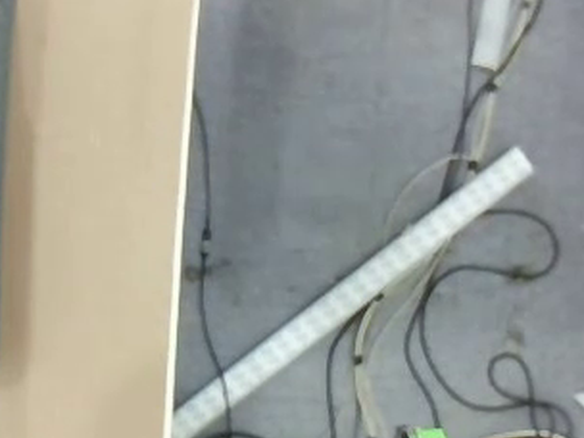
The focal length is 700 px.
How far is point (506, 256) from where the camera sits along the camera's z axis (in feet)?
4.628

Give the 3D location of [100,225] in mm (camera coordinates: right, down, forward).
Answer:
(-120, 3, 435)

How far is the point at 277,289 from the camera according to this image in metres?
1.370

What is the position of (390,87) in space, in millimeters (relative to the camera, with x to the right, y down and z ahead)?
(196, -263, 1375)

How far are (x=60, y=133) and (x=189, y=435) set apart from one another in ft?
3.422

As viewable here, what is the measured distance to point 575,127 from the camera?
1412mm

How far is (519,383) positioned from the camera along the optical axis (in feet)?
4.650

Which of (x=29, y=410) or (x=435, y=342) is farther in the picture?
(x=435, y=342)

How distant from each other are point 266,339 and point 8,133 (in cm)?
99.5

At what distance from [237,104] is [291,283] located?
362mm

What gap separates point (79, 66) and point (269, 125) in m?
0.932

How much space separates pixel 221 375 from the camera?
135.8cm

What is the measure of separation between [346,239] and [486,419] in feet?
1.606

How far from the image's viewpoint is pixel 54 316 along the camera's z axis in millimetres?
433

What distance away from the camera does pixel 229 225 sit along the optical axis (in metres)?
1.354

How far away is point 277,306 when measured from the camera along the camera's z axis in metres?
1.372

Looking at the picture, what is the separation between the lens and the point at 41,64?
0.430 meters

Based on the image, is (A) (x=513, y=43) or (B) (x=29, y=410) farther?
(A) (x=513, y=43)

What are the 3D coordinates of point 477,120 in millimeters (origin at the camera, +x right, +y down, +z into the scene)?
(374, -206, 1390)

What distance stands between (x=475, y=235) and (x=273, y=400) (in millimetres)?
528

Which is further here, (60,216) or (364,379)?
(364,379)
